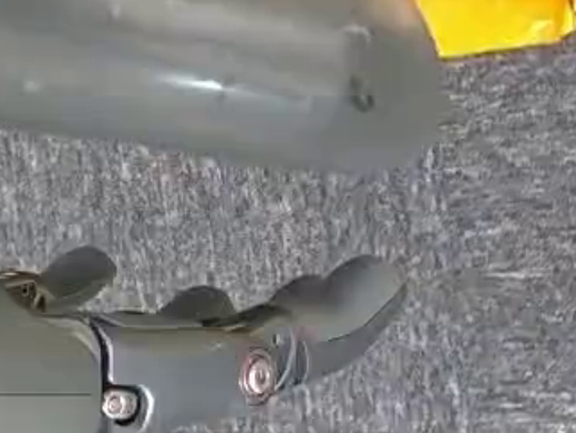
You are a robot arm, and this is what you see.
Checking: how far is the spot at pixel 510,114 from my camera right now, in inches? Digits only. 25.5
How far is it from the spot at pixel 505,33 over to the spot at pixel 508,200, in inches? Digits only. 5.3
If I'm looking through this camera, how far away is the spot at pixel 27,153, in inches? Digits only. 29.4
If you stretched a string from the spot at pixel 115,227 straight to the spot at pixel 463,182, how long would it be, in inches? Digits only. 12.6
So how far away from us is the spot at pixel 115,227 in this picture, in inches? Digits only. 28.9
If I'm looking through this camera, how far away is the spot at pixel 508,200, in inches? Digits only. 25.8
Is the spot at pixel 352,245 less than 20 inches from the camera? Reply YES or NO. NO
How far is the spot at pixel 27,153 to the spot at pixel 510,114, in inches? Digits only. 17.6
